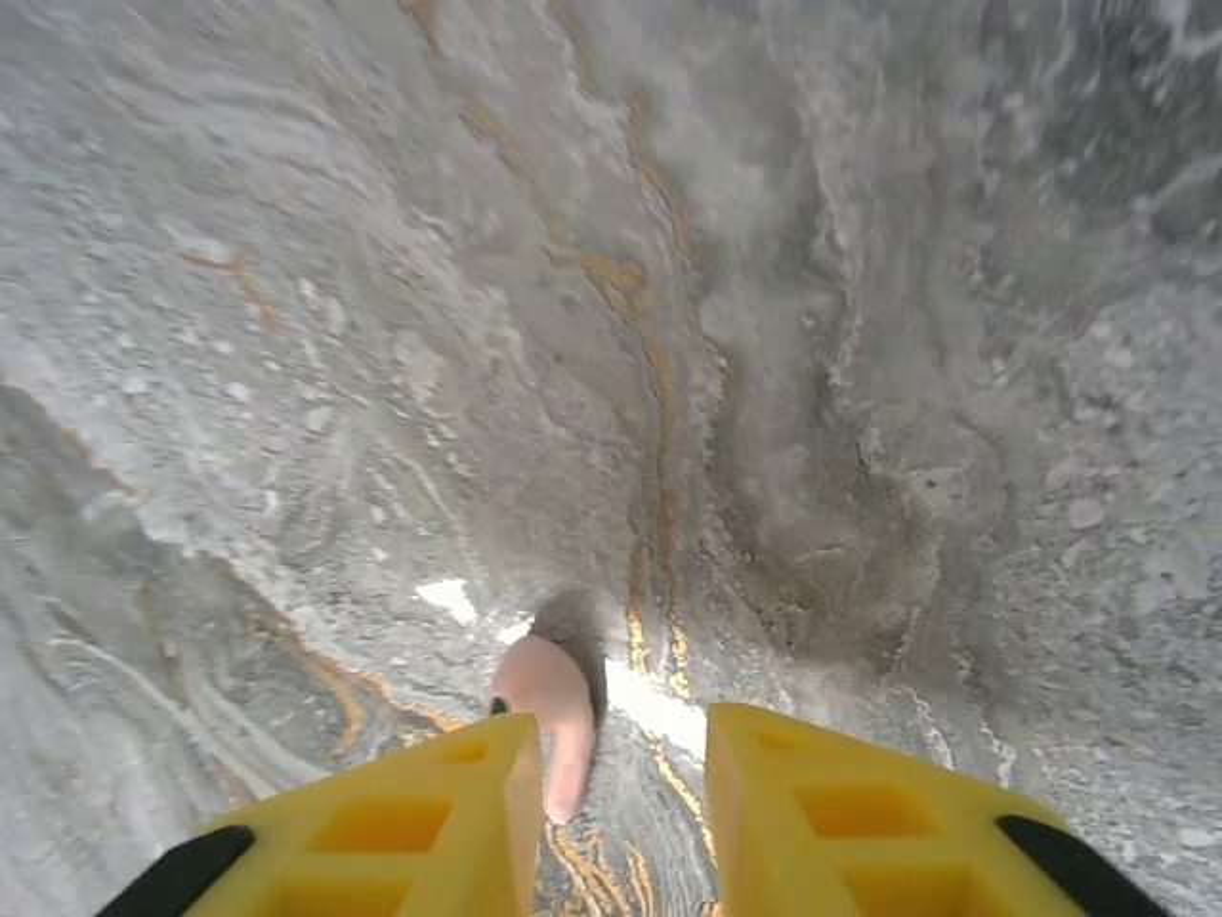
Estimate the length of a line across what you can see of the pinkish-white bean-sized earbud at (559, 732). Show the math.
Physical span ≈ 2.5 cm
Endpoints: (513, 644), (585, 781)
Apparent span = sqrt((585 - 513)^2 + (781 - 644)^2) = 155 px
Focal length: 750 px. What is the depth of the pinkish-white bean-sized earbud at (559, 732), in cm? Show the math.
Depth = focal length * physical span / apparent span = 750 * 2.5 / 155 = 12.1 cm
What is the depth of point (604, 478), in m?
0.108
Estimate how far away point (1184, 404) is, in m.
0.085
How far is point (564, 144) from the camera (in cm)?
9.9
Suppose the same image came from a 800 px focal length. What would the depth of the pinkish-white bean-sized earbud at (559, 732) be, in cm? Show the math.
Depth = focal length * physical span / apparent span = 800 * 2.5 / 155 = 12.9 cm
